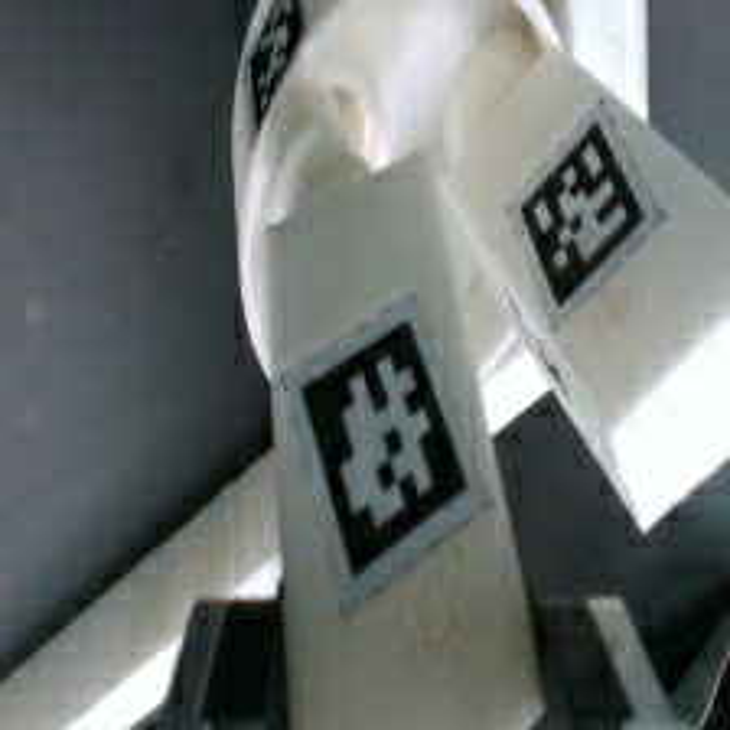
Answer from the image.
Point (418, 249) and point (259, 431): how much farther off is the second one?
roughly 12.9 centimetres
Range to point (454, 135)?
roughly 15.8 centimetres
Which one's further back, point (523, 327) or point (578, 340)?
point (523, 327)
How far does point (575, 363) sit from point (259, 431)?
roughly 14.3 centimetres
